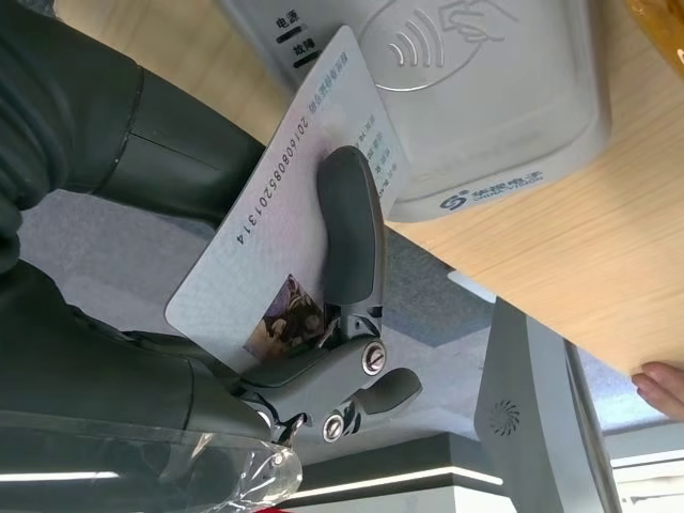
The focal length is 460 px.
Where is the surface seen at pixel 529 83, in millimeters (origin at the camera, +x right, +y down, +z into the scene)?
(52, -48, 127)

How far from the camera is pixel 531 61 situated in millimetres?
122

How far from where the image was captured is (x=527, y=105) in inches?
5.24

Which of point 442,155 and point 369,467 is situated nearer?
point 442,155

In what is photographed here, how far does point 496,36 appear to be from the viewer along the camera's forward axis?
0.384 feet

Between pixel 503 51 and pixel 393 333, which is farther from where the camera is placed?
pixel 393 333

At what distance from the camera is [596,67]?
4.94 inches

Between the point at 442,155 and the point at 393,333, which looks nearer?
the point at 442,155

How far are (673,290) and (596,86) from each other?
7.42 inches

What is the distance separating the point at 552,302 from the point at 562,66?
0.18 m

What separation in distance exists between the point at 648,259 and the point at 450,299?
1.54 m

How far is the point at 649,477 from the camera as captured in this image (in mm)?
3386

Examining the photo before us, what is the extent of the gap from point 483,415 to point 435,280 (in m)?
0.52

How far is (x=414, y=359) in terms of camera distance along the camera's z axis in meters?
2.22

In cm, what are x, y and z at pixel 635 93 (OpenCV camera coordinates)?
(10.2, -5.7, 16.0)

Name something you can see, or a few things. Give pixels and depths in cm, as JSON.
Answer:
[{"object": "white card reader", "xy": [486, 96], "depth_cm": 13.1}]

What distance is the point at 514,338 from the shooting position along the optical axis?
1.28 metres

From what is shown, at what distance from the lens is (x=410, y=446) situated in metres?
3.38
